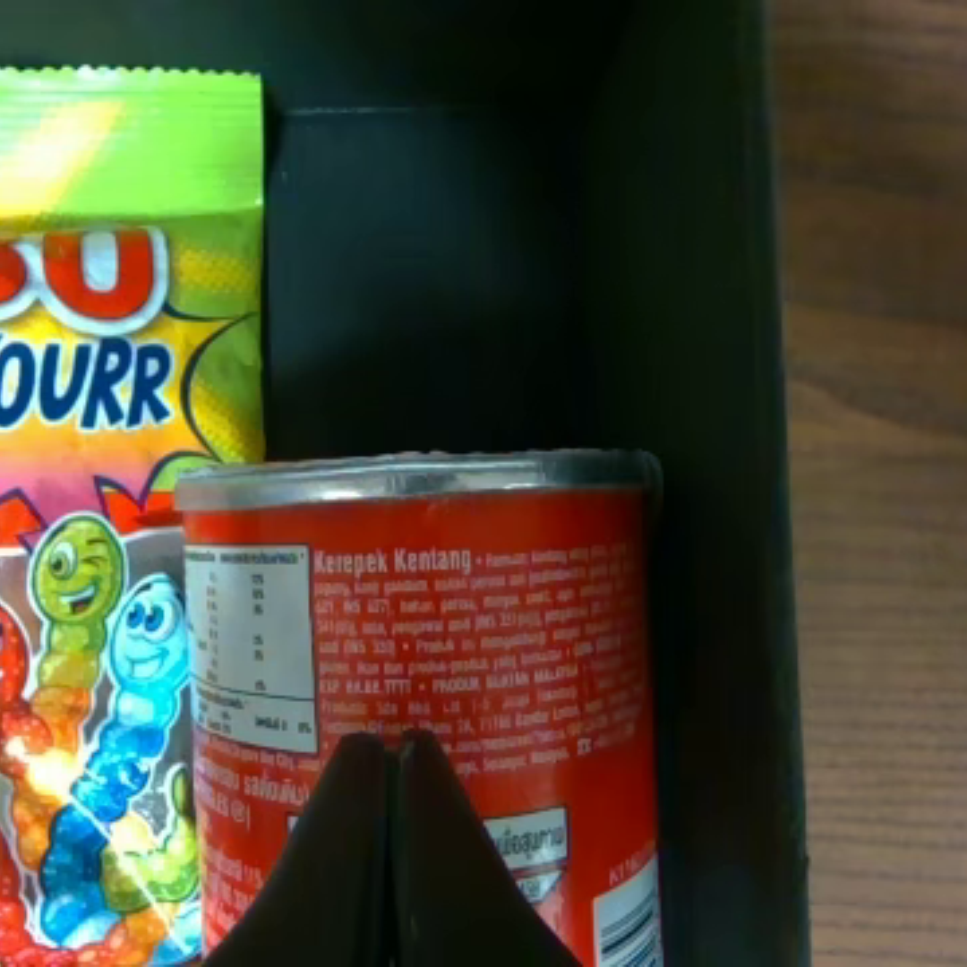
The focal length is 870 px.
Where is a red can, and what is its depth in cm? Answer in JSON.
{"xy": [417, 586], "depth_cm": 9.9}
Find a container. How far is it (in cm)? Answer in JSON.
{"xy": [525, 267], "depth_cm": 16.8}
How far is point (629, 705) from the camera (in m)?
0.11
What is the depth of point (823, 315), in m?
0.17
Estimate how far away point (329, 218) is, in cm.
16.8
